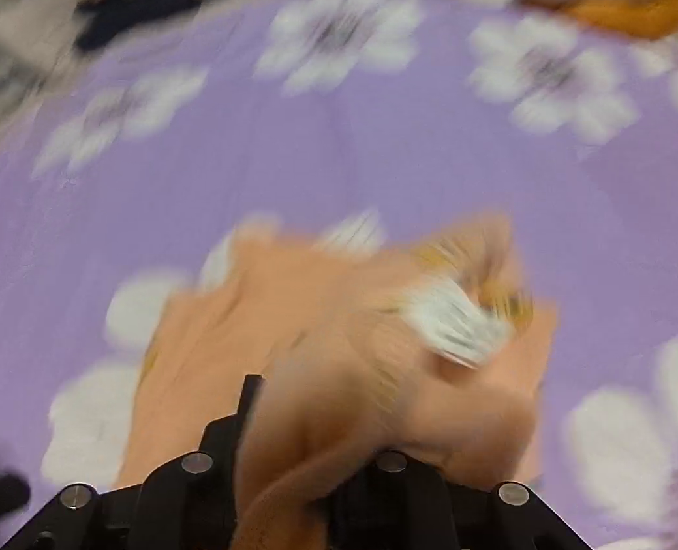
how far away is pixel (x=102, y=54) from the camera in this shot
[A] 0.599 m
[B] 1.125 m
[A] 0.599 m

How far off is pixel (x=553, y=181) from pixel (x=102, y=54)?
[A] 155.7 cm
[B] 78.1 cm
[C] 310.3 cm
[B] 78.1 cm

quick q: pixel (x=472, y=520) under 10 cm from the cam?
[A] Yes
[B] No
[A] Yes

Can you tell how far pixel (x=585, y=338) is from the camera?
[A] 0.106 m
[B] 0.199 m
[B] 0.199 m

